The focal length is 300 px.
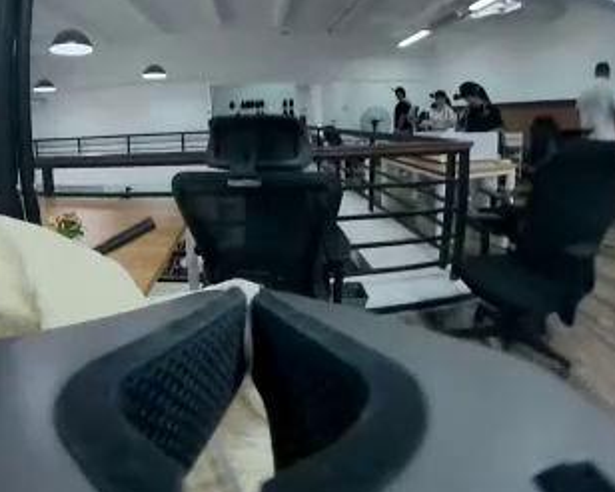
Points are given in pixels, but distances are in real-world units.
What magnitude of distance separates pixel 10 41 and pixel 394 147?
5.644 ft

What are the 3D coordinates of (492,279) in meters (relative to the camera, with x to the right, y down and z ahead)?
(0.816, 0.181, 1.330)

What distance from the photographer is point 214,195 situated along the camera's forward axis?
834mm

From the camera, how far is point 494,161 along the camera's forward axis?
248.4 cm

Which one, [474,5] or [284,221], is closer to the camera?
[284,221]

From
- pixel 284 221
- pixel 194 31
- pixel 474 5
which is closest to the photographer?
pixel 284 221

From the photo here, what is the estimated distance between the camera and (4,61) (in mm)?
131

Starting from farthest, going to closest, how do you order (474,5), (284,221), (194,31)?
(194,31) → (474,5) → (284,221)

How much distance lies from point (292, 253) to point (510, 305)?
0.92 metres

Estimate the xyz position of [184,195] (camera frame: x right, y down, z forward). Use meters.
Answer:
(-0.367, -0.140, 0.852)

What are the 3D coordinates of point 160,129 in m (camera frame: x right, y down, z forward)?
(-3.239, -2.465, 5.783)

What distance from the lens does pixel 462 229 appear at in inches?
74.83

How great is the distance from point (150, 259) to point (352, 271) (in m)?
1.28

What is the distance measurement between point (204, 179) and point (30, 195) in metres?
0.64

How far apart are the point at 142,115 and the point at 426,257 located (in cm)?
625.3

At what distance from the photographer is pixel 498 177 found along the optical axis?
239.7 cm

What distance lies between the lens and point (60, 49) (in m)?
2.19

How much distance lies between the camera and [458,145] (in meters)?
1.69

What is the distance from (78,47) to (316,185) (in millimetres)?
3533

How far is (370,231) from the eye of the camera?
300.1cm

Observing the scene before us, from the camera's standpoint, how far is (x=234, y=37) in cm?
527.8

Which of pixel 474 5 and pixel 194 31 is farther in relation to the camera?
pixel 194 31
